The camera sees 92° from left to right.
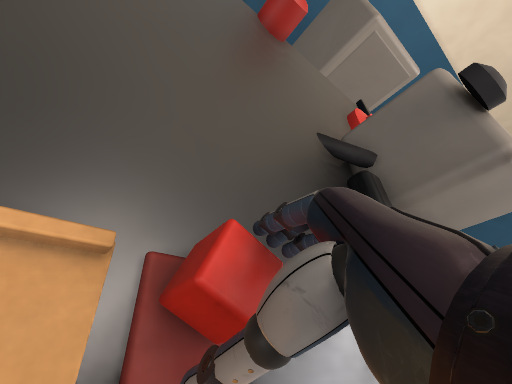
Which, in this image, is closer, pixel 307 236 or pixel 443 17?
pixel 307 236

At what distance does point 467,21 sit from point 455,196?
265.1 cm

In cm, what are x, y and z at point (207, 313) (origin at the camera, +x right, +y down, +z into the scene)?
(-2.7, 6.6, 13.5)

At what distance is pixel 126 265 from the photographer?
157 millimetres

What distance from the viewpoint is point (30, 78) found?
0.582 feet

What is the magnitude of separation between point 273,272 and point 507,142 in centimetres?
37.7

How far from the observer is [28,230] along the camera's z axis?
0.116m

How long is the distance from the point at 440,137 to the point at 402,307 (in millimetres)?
438

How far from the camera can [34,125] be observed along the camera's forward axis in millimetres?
163

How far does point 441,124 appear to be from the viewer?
39.1 centimetres

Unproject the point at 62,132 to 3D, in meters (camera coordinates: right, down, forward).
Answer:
(-0.136, -0.042, 0.173)

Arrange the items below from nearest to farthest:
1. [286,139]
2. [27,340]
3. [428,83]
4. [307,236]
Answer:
[27,340]
[307,236]
[286,139]
[428,83]

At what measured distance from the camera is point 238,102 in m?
0.356

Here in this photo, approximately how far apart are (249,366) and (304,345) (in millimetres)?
24

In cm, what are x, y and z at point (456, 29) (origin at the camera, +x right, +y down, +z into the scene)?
(171.8, -139.2, 211.4)

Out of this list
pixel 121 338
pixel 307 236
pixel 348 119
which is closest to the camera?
pixel 121 338

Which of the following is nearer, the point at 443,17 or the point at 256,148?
the point at 256,148

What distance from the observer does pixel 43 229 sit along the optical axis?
4.68 inches

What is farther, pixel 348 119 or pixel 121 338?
pixel 348 119

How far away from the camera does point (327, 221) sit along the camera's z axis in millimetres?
92

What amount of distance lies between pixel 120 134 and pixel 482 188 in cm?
48.6

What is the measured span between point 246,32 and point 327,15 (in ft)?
4.306

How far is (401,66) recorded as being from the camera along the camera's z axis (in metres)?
1.379
